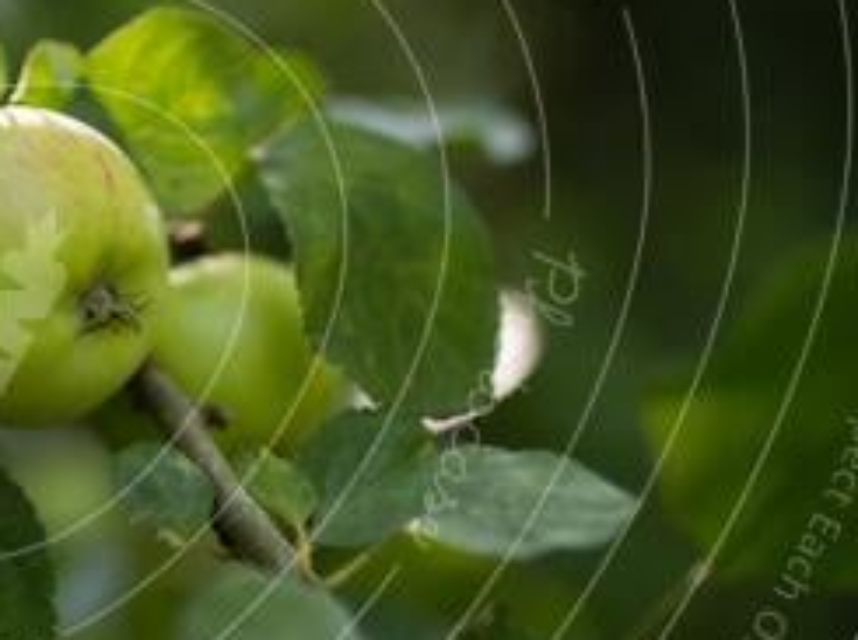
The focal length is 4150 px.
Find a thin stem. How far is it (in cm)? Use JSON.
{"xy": [285, 561], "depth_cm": 63.3}
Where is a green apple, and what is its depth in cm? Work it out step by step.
Pixel: (15, 267)
Endpoints: (15, 106), (19, 421)
Span in the image = √((19 - 15)² + (421 - 106)²) = 315 px
Actual span ≈ 4.6 cm
Distance from the camera = focal length · actual span / span in the image = 4150 · 4.6 / 315 = 60.6 cm
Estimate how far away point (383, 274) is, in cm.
64.9
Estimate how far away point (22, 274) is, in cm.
59.4
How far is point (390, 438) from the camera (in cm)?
64.0
